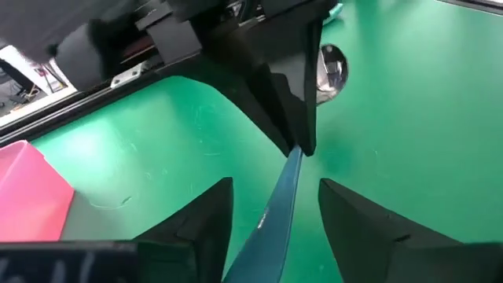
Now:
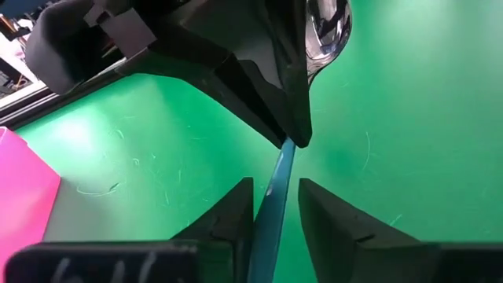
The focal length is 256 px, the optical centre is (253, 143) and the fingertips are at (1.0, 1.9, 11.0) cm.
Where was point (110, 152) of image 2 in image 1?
[122, 166]
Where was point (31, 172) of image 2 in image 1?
[46, 185]
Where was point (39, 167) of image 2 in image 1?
[54, 180]
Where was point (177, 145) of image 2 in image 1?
[188, 160]
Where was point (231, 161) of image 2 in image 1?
[242, 177]
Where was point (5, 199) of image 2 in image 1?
[23, 211]
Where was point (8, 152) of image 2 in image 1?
[26, 164]
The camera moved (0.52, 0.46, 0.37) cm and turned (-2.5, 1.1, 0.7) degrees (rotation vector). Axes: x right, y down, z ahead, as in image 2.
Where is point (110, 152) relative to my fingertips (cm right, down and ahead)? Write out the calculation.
Match in image 1: (122, 166)
Lens distortion: small
Corrected for the turn = (122, 166) rotated by (2.5, -1.1, -0.7) degrees = (116, 157)
Parallax in x = 116 - 110 = 6 px, too small to triangulate
Depth by eye ≈ 26.7 cm
Right of the camera ≈ -15.1 cm
Down from the camera ≈ 1.0 cm
From the fingertips = (right, down, depth) - fingertips = (-15.1, 1.0, 26.7) - (1.0, 1.9, 11.0) = (-16.1, -0.9, 15.7) cm
Between the fingers? no
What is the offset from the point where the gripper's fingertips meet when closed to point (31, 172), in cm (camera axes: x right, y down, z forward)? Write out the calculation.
Match in image 1: (46, 185)
Lens distortion: small
Corrected for the turn = (46, 185) rotated by (2.5, -1.1, -0.7) degrees = (40, 177)
Parallax in x = 40 - 31 = 9 px, too small to triangulate
Depth by eye ≈ 23.2 cm
Right of the camera ≈ -20.5 cm
Down from the camera ≈ 2.6 cm
From the fingertips = (right, down, depth) - fingertips = (-20.5, 2.6, 23.2) - (1.0, 1.9, 11.0) = (-21.5, 0.7, 12.2) cm
Between the fingers? no
